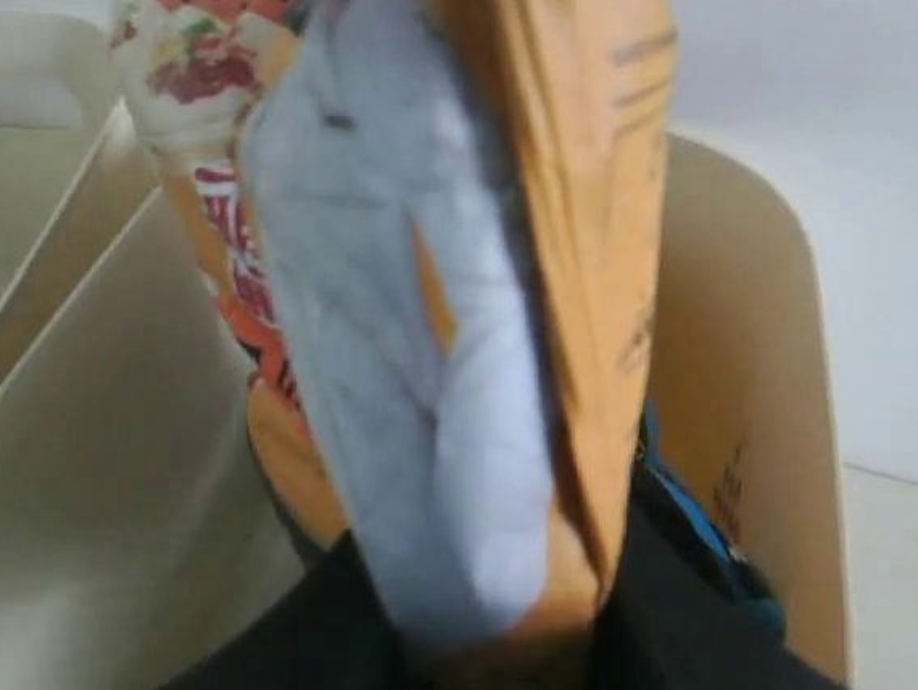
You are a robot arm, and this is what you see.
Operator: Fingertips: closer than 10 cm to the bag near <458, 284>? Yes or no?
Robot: yes
